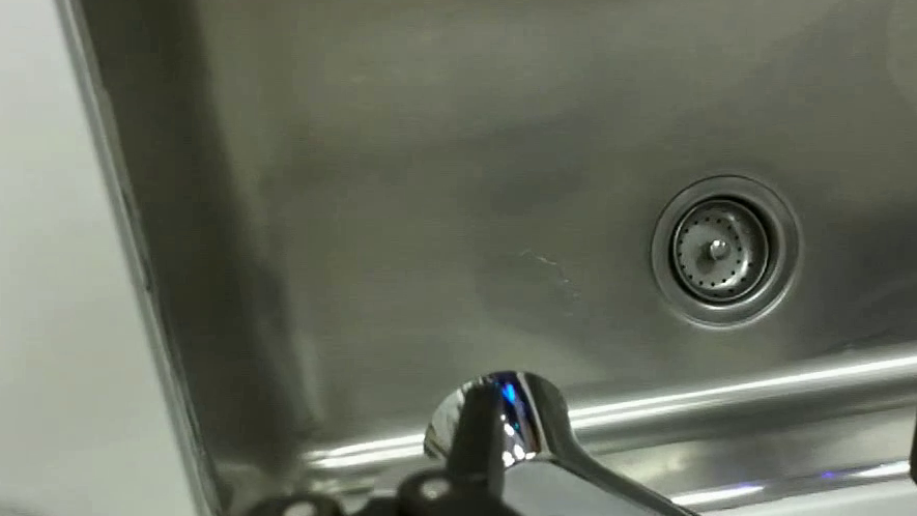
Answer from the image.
> To grasp the drain located at x=724, y=236, what opening width is needed?
About 4.5 inches.
> How far from the tap located at x=476, y=410 is the drain located at x=724, y=236?
About 18.7 inches.
> Which one's nearer, the drain located at x=724, y=236 or the tap?
The tap.
